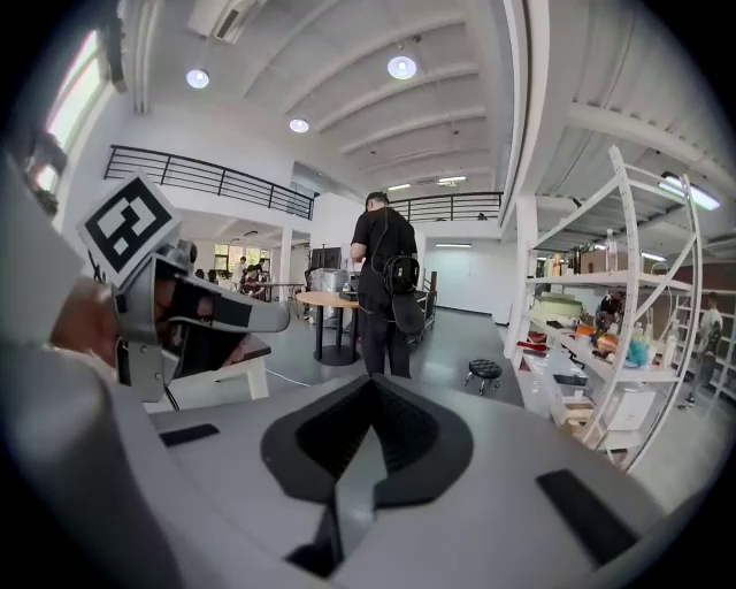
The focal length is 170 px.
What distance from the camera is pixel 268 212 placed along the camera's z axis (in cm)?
455.5

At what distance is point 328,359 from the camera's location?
6.368 ft

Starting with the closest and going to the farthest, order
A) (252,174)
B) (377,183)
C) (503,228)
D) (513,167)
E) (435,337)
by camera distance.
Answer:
(513,167) < (435,337) < (503,228) < (252,174) < (377,183)

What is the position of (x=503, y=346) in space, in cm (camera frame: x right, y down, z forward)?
(223.2, 95.3, 242.6)

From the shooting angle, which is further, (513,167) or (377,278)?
(513,167)

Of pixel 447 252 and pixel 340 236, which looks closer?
pixel 340 236

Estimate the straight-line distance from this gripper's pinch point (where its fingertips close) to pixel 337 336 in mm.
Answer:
2335

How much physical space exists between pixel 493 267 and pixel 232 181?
25.836 ft

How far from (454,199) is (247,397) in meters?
6.275

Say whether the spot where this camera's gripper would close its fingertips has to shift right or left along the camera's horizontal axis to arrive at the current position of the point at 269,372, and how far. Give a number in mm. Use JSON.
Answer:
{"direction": "left", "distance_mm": 978}

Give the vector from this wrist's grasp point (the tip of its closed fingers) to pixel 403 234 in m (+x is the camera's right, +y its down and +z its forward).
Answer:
(0.262, -0.475, 1.170)

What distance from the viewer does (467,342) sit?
8.761 feet

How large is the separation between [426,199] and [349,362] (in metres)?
5.205

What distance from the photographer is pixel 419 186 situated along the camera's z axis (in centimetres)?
702.0

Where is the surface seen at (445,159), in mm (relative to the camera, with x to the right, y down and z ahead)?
(2837, -4859, 5314)

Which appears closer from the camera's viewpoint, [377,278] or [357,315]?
[377,278]

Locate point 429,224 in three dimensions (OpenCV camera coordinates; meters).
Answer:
(1.688, -1.823, 4.596)

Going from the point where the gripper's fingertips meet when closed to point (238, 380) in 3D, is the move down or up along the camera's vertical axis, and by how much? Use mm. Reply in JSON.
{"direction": "down", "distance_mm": 790}

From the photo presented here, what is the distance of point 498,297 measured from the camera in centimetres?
456.0

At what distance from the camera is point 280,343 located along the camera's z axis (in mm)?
2201

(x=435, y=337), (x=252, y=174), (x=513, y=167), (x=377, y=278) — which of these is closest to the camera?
(x=377, y=278)

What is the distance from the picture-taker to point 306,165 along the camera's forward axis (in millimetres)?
5145

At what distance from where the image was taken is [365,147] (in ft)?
17.459

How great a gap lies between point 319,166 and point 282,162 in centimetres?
136.1

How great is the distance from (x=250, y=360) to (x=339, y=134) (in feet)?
22.856

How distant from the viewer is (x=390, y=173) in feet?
22.043

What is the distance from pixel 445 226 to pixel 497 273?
2.161 meters
